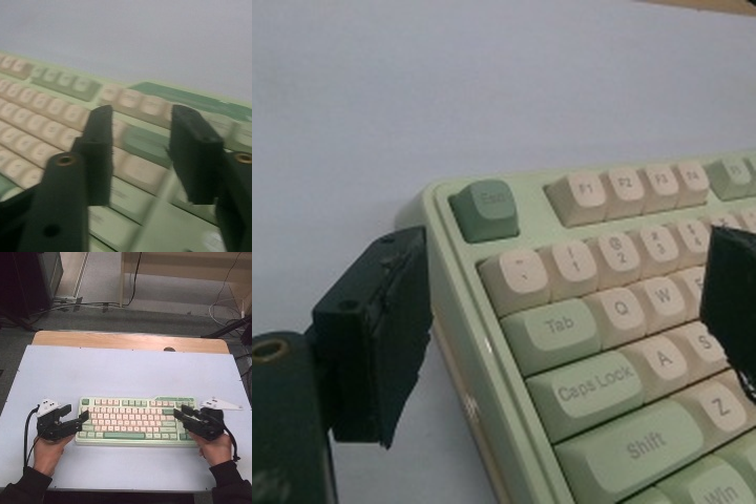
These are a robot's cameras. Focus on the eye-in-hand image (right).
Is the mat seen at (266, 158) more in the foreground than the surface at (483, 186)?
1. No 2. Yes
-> 1. No
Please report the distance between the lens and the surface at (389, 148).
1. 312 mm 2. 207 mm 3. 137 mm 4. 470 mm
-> 2. 207 mm
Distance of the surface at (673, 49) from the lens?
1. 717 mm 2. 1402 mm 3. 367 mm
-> 3. 367 mm
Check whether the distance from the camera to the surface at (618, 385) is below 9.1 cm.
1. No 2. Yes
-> 1. No
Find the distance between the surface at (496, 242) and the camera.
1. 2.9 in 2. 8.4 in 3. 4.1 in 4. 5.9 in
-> 4. 5.9 in
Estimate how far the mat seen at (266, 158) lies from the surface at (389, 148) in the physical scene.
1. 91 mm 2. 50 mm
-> 2. 50 mm
